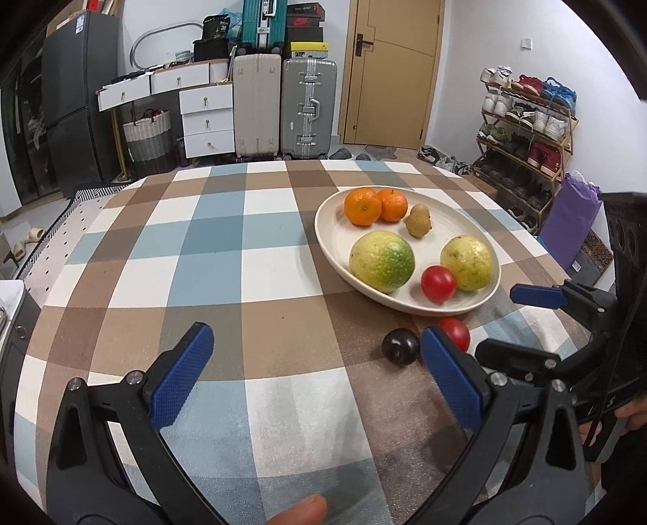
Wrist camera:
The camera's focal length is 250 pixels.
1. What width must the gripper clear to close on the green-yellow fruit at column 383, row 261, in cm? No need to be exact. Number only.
6
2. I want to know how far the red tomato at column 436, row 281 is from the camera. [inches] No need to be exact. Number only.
9
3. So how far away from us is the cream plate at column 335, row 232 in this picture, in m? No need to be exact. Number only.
0.31
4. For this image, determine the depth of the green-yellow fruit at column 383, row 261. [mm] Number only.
210
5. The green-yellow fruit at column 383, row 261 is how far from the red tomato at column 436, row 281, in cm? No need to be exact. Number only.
6
